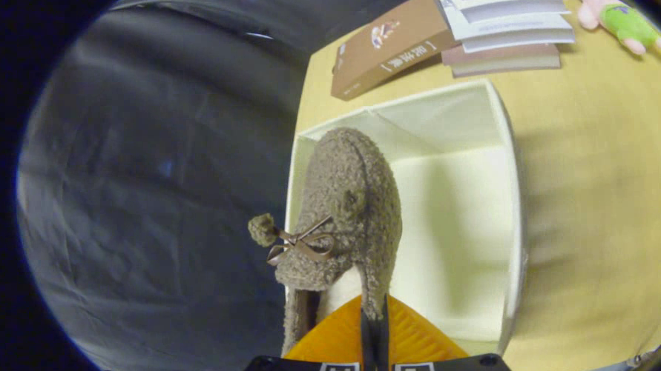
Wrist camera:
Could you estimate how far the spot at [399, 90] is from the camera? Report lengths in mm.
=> The depth is 389 millimetres.
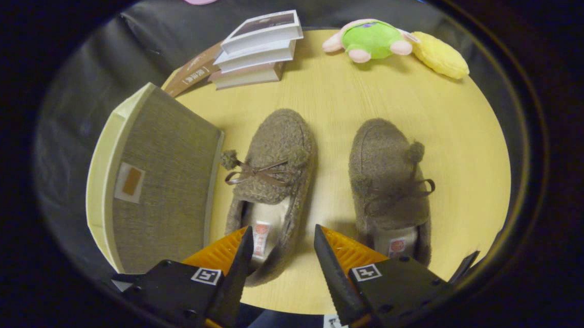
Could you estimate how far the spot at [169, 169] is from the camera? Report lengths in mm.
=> The depth is 171 millimetres.
